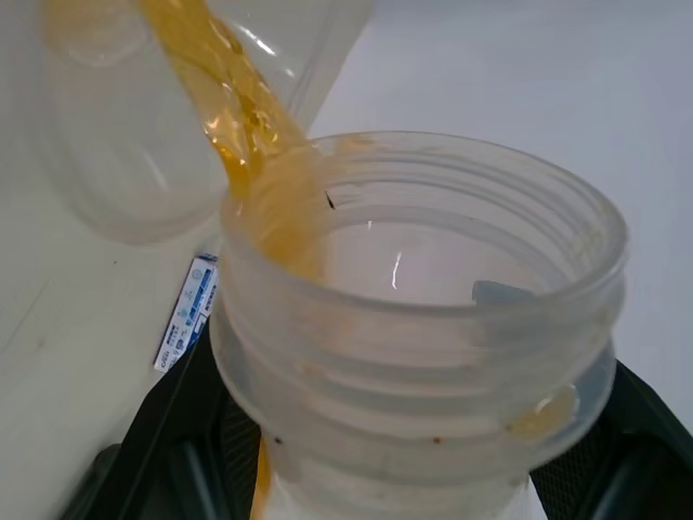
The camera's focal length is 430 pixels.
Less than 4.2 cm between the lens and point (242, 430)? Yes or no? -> no
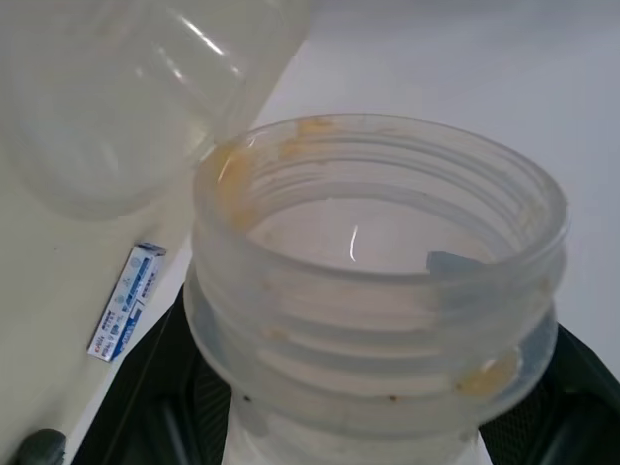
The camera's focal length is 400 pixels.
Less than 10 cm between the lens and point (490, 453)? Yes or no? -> yes
